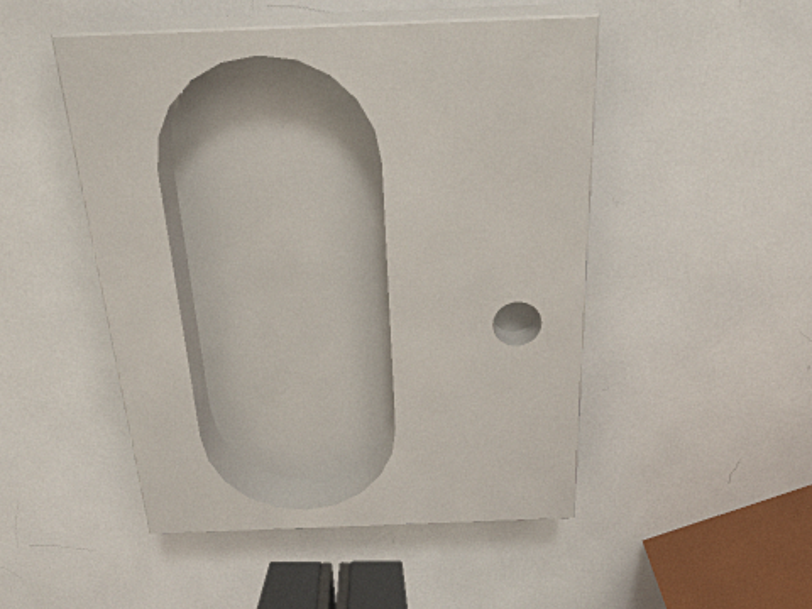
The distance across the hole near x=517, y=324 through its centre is 1 cm.
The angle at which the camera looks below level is 64 deg.
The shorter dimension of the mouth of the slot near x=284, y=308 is 5 cm.
